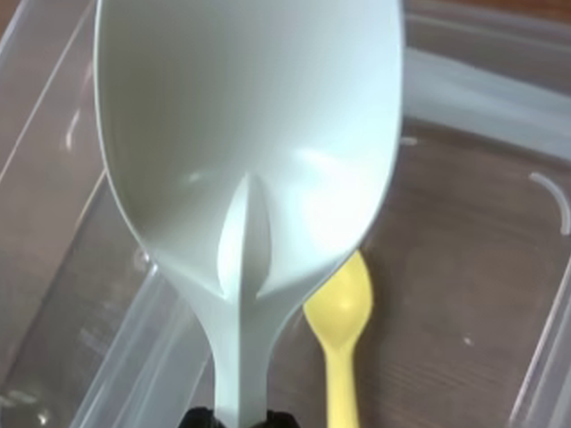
Operator: Depth-wise, how much farther is the spot at pixel (165, 380) than the spot at pixel (532, 339)?
Robot: approximately 0.044 m
Operator: Guess how far the spot at pixel (550, 292) is from the lens.
Robot: approximately 0.262 m
Operator: Which one is farther, camera-wise: the spot at pixel (6, 305) or the spot at pixel (530, 394)?
Robot: the spot at pixel (6, 305)
Operator: Guess how far the spot at pixel (444, 371) is from the lens.
Robot: approximately 0.268 m
Operator: Can you tell how far the spot at pixel (346, 339) is from the camera?
Robot: approximately 0.270 m
Operator: What is the Euclidean distance between the spot at pixel (532, 339) and the spot at pixel (444, 371)?
Robot: approximately 0.040 m
